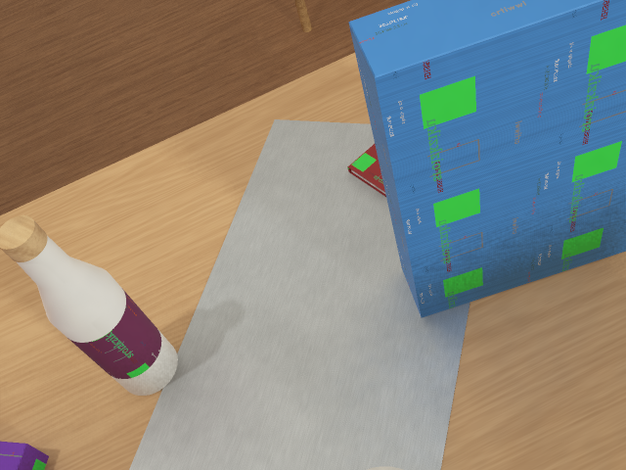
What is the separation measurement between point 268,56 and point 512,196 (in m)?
1.56

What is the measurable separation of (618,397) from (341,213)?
0.32 meters

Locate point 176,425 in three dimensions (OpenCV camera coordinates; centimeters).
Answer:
(-12.6, 17.6, 61.7)

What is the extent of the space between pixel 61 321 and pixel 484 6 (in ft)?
1.27

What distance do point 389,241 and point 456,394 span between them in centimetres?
17.4

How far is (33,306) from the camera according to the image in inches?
29.11

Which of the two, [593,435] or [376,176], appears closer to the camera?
[593,435]

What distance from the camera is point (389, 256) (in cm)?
67.3

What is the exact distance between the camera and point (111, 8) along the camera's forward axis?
7.567 ft

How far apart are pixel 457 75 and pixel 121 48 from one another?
1952 millimetres

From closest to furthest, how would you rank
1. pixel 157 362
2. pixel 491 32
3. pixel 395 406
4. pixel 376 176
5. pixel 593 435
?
1. pixel 491 32
2. pixel 593 435
3. pixel 395 406
4. pixel 157 362
5. pixel 376 176

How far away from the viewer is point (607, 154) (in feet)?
1.64

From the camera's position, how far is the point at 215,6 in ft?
7.13

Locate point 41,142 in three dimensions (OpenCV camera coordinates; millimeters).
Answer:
(-798, -272, 1968)

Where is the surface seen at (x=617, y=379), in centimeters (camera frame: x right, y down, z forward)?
(25.2, 11.9, 55.4)

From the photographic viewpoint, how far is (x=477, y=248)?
0.56 m

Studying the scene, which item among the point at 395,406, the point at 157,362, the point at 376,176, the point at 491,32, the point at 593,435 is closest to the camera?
the point at 491,32

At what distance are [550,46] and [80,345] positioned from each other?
16.69 inches

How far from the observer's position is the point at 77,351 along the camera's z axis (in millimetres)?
692

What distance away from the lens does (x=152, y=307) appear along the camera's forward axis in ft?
2.31

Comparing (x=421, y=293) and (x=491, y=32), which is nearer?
(x=491, y=32)

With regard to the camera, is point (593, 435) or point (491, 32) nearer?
point (491, 32)

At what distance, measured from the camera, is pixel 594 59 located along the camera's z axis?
420mm
